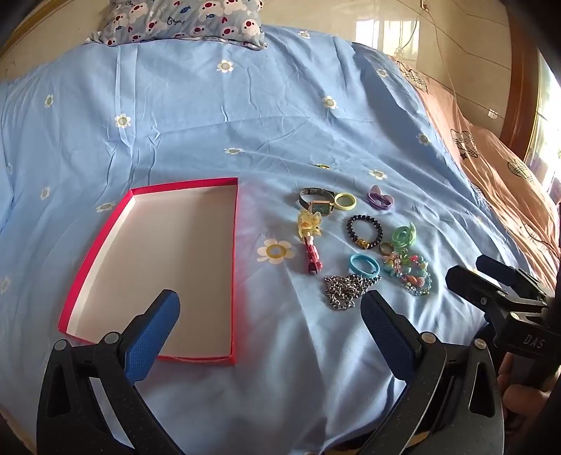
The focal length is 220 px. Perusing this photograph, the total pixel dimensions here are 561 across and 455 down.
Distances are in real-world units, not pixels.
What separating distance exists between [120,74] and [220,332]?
0.675 metres

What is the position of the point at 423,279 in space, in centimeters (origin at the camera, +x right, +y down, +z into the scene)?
(19.3, 6.2, 21.8)

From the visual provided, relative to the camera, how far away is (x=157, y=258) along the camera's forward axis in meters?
0.255

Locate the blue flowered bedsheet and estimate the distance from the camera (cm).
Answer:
(210,116), 50.7 cm

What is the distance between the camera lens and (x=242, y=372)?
6.04 inches

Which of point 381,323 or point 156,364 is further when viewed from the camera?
point 156,364

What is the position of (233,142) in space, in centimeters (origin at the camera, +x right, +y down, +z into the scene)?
(-9.1, -21.8, 50.2)

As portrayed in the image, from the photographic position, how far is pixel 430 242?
0.274 meters

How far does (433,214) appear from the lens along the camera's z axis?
0.330 metres

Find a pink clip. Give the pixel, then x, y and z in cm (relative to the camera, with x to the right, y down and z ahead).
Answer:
(312, 257), at (4.8, 3.2, 24.5)

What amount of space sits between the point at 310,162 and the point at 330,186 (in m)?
0.101

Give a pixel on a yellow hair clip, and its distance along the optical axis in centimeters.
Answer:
(309, 224), 28.1 centimeters

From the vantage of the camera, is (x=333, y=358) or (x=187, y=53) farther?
(x=187, y=53)

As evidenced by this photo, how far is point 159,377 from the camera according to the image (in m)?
0.140

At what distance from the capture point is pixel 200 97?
48.9cm

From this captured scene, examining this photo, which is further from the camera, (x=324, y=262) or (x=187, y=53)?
(x=187, y=53)

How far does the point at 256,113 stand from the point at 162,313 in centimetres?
56.7

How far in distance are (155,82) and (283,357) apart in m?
0.671

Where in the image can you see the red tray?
[81, 270]

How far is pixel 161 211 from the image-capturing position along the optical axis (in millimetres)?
329

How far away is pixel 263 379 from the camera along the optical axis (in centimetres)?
14.9
